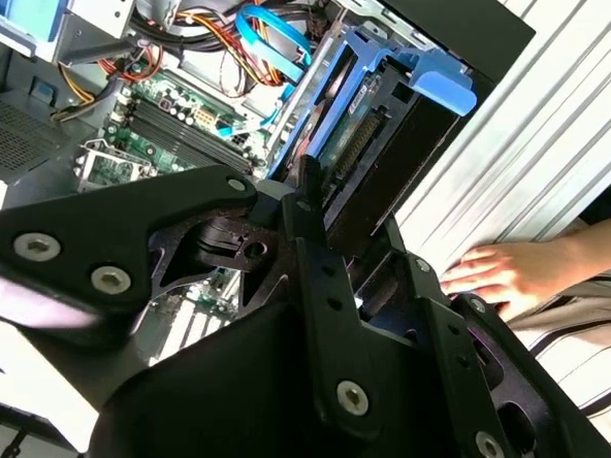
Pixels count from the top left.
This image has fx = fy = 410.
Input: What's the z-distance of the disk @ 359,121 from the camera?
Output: Approx. 13.4 centimetres
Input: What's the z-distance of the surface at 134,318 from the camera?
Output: Approx. 6.8 centimetres
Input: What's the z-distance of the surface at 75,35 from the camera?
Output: Approx. 27.4 centimetres
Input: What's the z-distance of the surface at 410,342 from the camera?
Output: Approx. 9.3 centimetres
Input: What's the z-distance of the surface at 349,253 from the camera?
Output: Approx. 13.8 centimetres
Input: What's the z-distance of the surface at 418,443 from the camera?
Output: Approx. 7.0 centimetres
